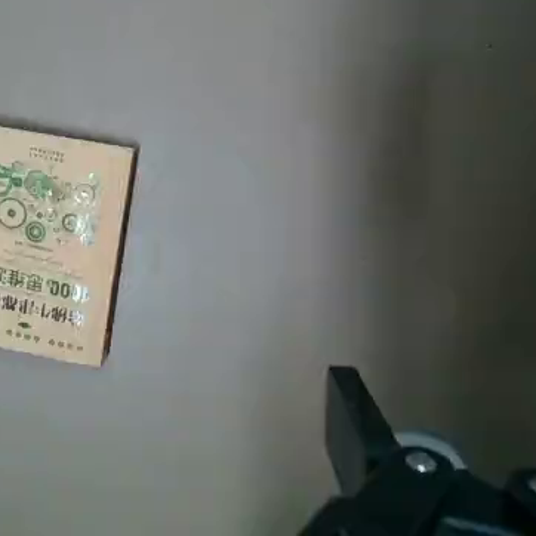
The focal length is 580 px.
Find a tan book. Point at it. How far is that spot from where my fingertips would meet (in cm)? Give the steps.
Where the fingertips would meet: at (161, 375), depth ≈ 15.6 cm
Tan book: at (42, 245), depth ≈ 58.1 cm
Ahead = object depth − fingertip depth = 58.1 − 15.6 = 42.5 cm
Right of the fingertips ≈ -14.3 cm
Down from the fingertips ≈ 0.6 cm
Total distance = √(ahead² + right² + down²) = √(42.5² + (-14.3)² + 0.6²) = 44.8 cm
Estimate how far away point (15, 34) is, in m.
0.564
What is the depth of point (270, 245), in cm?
57.5
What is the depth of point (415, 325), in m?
0.575
